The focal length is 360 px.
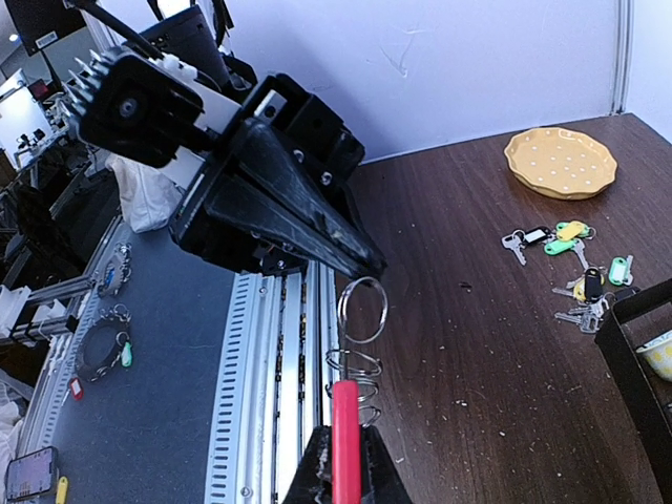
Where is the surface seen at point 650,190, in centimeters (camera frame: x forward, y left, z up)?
(42.0, -50.1, 9.4)

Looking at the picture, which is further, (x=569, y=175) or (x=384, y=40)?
(x=384, y=40)

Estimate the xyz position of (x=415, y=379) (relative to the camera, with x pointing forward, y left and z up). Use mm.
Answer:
(353, -78, -137)

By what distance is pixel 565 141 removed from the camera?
534 millimetres

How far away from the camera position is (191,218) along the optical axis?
0.507ft

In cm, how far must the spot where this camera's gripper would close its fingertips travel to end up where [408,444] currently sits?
26.1

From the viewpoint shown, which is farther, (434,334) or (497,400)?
(434,334)

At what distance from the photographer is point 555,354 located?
32.0 centimetres

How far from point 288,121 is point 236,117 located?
0.087 feet

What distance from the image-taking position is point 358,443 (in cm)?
6.6

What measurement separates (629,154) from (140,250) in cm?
98.0

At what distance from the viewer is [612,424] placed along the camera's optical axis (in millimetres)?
248

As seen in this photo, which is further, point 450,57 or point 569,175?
point 450,57

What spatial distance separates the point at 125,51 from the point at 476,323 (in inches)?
15.48

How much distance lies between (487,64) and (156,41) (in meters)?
0.633

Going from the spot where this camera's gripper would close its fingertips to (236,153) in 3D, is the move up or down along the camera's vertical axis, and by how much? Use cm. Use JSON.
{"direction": "up", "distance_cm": 9.6}

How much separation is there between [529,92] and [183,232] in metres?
0.741

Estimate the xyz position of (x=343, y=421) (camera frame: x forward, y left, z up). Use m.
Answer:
(0.068, -0.001, -0.036)

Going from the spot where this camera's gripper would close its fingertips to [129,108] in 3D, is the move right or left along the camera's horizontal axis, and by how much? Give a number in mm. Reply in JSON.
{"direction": "left", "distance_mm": 77}

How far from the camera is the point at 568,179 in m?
0.475

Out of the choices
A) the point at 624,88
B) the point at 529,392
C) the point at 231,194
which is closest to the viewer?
the point at 231,194

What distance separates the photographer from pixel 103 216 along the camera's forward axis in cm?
268.4

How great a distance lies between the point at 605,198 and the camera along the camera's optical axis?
0.438m

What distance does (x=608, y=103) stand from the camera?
625 mm

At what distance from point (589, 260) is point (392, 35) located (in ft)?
1.625

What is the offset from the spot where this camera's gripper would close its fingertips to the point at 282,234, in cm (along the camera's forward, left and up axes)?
(4.4, 2.4, 6.0)

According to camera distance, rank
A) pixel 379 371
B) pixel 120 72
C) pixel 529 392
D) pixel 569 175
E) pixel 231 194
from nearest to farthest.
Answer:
pixel 120 72 < pixel 231 194 < pixel 529 392 < pixel 379 371 < pixel 569 175
